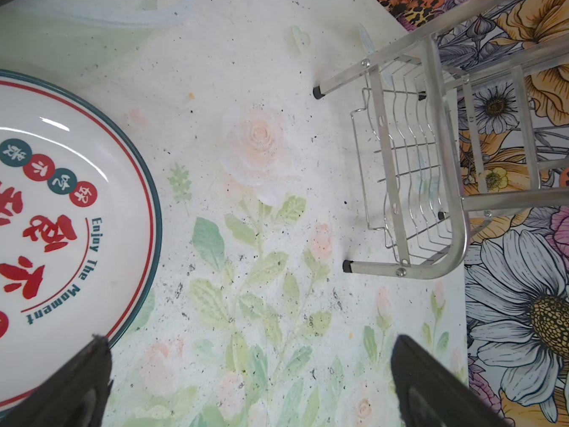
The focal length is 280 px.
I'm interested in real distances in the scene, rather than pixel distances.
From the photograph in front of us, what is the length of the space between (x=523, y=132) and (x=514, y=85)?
7.2 cm

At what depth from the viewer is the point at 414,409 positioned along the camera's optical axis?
0.094 metres

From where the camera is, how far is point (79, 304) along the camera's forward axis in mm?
195

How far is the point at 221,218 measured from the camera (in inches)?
11.32

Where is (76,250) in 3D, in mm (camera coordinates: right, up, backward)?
(-153, -25, -195)

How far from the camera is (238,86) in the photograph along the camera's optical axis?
1.013ft

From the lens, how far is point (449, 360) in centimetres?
59.7

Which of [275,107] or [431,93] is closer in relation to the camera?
[431,93]

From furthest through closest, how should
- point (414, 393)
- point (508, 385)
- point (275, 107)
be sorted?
1. point (508, 385)
2. point (275, 107)
3. point (414, 393)

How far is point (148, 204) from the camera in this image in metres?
0.220

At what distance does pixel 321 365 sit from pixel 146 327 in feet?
0.741

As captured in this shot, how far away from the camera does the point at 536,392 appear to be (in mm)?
638

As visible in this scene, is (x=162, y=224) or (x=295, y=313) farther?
(x=295, y=313)

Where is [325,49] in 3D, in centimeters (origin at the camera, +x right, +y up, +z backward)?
(5.8, 22.5, -41.2)

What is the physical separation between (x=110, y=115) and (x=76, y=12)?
82 mm

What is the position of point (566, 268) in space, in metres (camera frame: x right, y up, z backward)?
(0.533, -0.095, -0.620)

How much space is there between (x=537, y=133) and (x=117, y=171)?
32.43 inches

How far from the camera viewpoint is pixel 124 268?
0.212 meters

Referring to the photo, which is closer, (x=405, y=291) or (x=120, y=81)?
(x=120, y=81)

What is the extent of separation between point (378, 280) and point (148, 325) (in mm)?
339

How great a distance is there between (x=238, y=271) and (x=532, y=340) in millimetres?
663

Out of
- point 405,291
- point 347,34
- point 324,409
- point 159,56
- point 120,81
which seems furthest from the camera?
point 405,291

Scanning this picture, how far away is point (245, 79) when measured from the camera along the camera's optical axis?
0.316m
